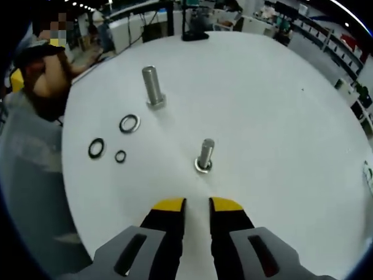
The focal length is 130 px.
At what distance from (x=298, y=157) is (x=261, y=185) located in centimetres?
9.3

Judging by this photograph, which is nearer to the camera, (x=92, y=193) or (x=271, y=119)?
(x=92, y=193)

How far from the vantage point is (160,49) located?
334mm

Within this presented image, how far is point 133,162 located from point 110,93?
173 mm

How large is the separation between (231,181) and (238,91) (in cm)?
16.6

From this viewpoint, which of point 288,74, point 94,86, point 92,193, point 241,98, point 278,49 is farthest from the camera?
point 278,49

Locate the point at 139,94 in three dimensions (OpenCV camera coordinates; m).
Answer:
(-0.087, -0.084, 0.221)

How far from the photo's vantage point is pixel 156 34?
154.5cm

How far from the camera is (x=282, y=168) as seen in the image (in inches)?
5.67

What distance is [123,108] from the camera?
0.672ft

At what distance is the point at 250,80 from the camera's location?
0.242 metres

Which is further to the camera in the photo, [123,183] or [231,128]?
[231,128]

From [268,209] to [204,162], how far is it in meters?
0.101

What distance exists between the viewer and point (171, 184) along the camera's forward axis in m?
0.142

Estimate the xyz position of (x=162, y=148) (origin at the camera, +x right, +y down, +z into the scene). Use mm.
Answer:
(-31, 11, 165)

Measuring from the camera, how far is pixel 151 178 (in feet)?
0.479

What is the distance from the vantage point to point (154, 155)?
16.0 cm
